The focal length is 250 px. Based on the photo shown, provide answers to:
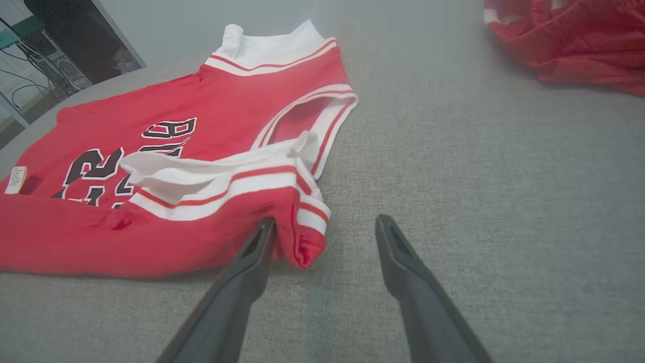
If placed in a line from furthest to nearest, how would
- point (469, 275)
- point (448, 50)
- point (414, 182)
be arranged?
1. point (448, 50)
2. point (414, 182)
3. point (469, 275)

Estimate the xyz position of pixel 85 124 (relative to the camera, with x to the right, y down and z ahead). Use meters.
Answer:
(-0.289, -0.068, 0.295)

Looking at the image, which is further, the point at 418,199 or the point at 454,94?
the point at 454,94

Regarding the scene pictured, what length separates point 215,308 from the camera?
0.211 ft

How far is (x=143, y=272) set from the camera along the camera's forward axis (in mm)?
152

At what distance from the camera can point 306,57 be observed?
24.7 cm

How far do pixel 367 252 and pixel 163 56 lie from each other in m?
0.868

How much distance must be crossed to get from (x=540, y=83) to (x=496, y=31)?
0.199ft

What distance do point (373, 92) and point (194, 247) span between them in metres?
0.169

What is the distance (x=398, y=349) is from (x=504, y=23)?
0.264m

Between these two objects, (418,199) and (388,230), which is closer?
(388,230)

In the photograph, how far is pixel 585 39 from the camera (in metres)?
0.143

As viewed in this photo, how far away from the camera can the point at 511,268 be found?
0.374ft

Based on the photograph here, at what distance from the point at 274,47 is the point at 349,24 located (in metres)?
0.095

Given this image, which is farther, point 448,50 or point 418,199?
point 448,50

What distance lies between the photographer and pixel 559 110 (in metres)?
0.152

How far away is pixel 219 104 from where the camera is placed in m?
0.239

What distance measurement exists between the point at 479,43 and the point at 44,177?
446mm

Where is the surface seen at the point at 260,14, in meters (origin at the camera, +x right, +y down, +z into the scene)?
(-0.155, -0.420, 0.624)

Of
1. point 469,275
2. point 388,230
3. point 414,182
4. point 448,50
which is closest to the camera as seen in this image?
point 388,230

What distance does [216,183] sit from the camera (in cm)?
13.9

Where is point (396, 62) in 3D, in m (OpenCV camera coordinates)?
(0.066, -0.105, 0.221)

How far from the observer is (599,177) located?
0.123 metres
